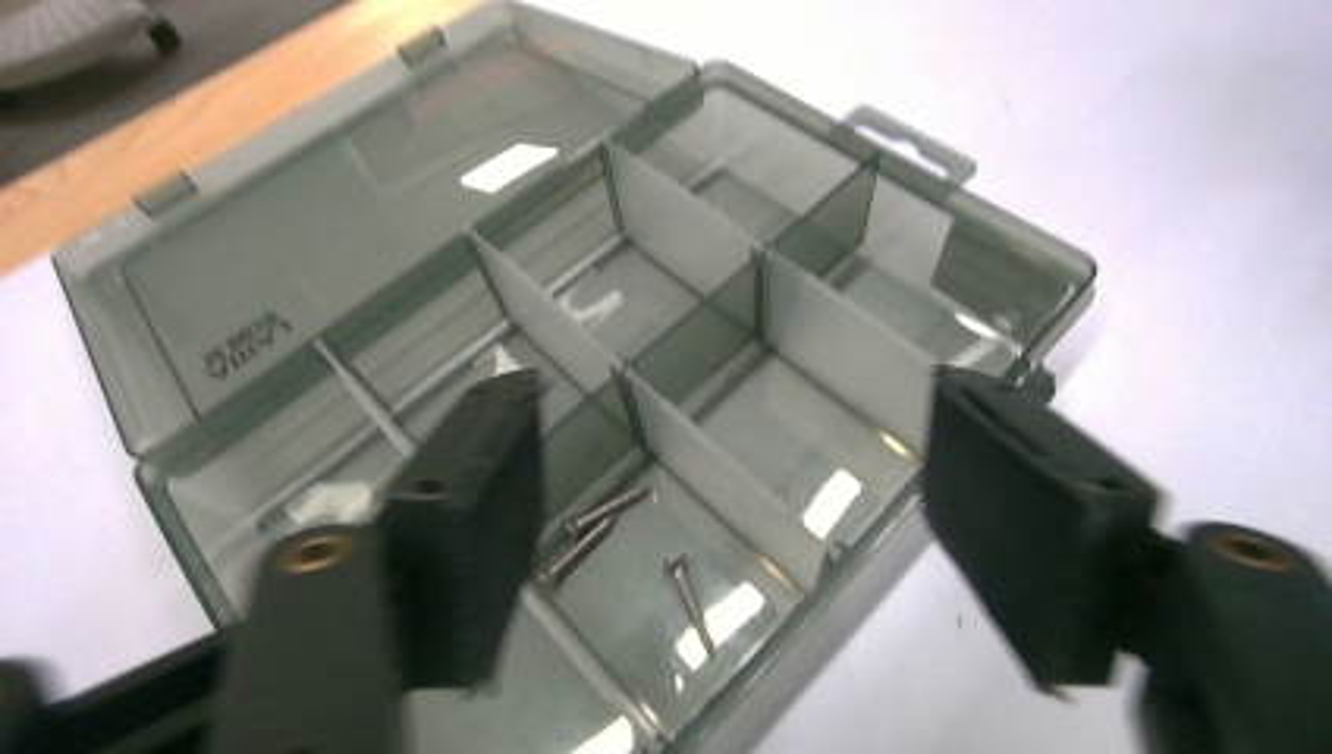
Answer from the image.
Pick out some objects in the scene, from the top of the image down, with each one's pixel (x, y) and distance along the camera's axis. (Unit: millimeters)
clear plastic organizer box: [736, 300], 178 mm
metal screw: [576, 526], 179 mm
metal screw: [567, 563], 175 mm

